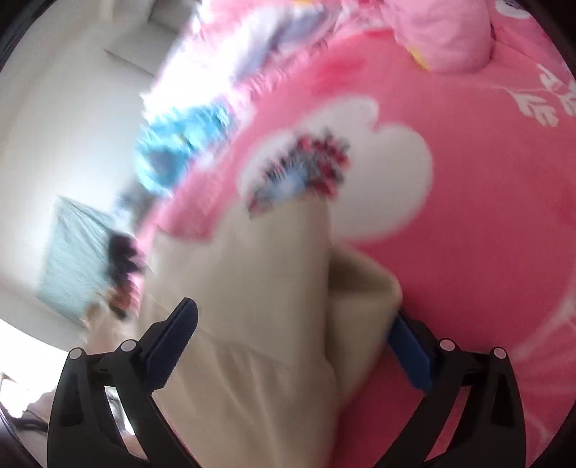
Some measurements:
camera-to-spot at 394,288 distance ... 103mm
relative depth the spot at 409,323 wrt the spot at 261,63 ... -244mm
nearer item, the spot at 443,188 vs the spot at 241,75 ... the spot at 443,188
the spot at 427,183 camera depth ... 135mm
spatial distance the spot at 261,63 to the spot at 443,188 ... 401mm
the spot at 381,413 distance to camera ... 95mm
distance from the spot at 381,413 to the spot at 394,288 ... 80mm
